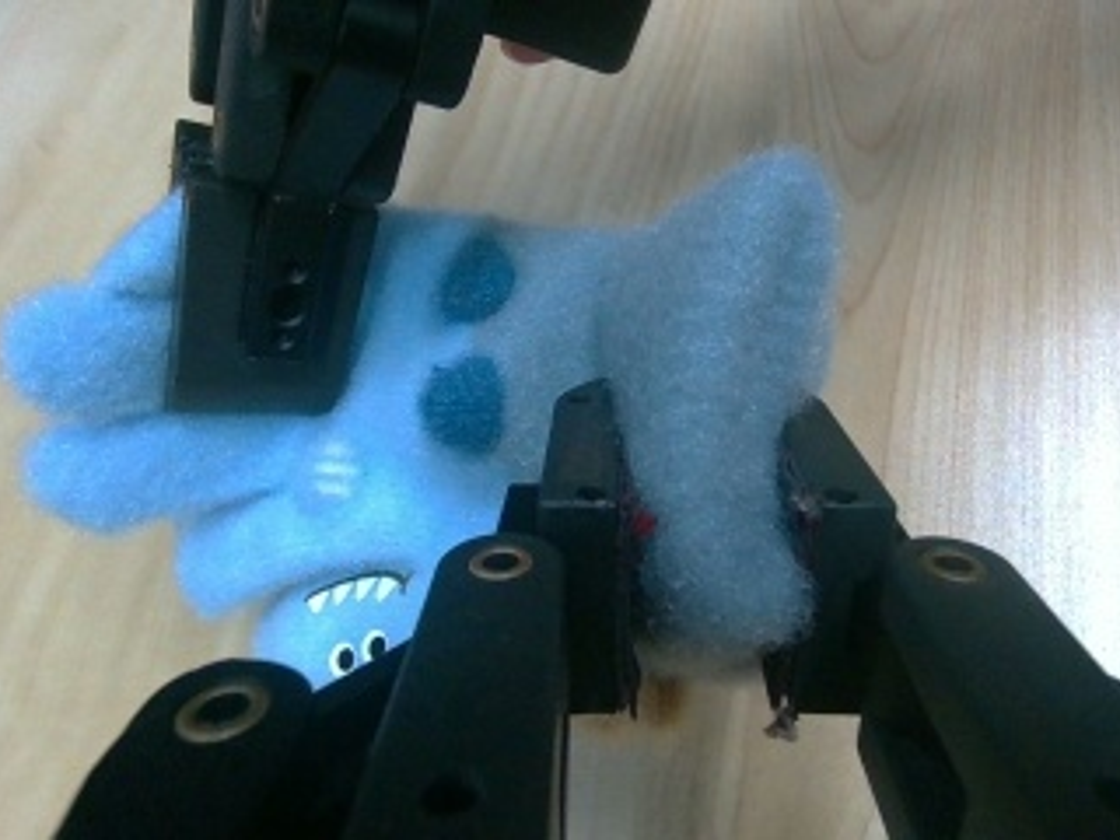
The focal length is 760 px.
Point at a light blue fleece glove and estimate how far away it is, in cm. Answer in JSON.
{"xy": [320, 505], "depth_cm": 11.8}
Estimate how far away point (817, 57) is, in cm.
20.0
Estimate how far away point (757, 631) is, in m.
0.08
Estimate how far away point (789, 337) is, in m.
0.09
